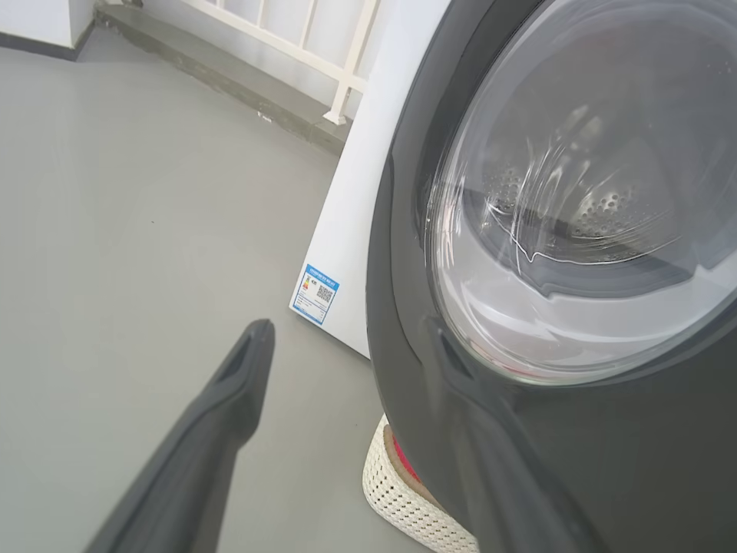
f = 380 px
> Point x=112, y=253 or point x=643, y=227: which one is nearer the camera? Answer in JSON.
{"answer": "point x=643, y=227"}
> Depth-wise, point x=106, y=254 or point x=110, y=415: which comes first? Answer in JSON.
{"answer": "point x=110, y=415"}
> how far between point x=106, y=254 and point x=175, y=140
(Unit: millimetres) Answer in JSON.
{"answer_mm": 475}
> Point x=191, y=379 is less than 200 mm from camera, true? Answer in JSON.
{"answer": false}
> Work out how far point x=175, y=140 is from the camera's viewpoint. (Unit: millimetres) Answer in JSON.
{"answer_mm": 976}
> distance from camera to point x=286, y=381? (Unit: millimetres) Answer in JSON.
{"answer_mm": 605}
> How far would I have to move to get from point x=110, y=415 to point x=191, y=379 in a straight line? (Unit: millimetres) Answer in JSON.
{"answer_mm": 110}
